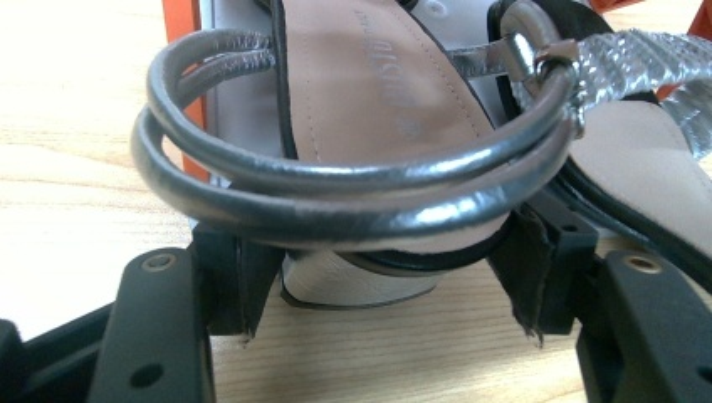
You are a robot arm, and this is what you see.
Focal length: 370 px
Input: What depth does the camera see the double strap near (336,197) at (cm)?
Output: 5.2 cm
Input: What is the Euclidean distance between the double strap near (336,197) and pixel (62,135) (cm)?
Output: 12.3 cm
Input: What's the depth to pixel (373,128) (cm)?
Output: 7.8 cm
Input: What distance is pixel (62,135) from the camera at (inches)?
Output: 4.9 in
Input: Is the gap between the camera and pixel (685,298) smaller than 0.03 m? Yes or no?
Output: No
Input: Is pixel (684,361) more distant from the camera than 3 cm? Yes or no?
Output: Yes
